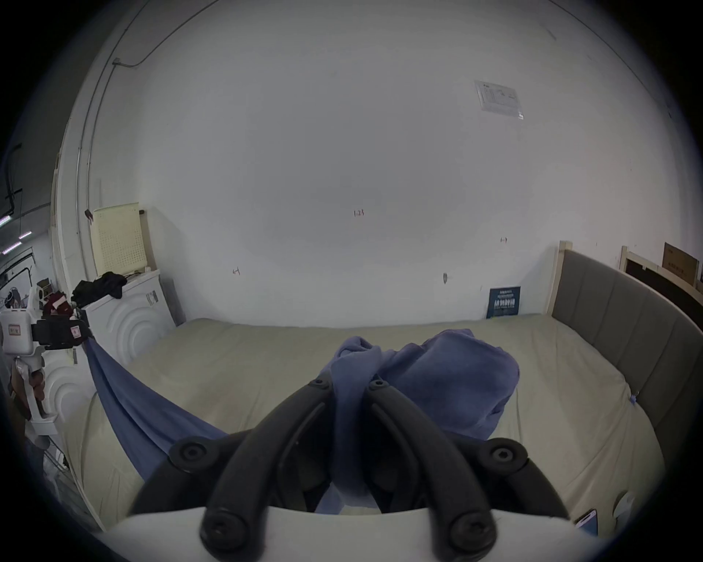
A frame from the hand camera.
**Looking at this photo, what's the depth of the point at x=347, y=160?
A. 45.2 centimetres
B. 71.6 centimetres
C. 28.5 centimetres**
B.

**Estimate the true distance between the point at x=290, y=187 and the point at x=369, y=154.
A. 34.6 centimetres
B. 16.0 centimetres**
A.

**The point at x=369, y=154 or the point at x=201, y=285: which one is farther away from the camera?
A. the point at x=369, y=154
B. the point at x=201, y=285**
B.

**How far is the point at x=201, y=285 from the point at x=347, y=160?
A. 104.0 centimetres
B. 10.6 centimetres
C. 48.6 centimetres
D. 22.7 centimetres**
A.

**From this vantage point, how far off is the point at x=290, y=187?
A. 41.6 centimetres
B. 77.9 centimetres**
B.

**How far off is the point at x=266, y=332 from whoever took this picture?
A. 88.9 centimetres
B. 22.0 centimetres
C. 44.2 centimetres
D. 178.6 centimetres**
A.

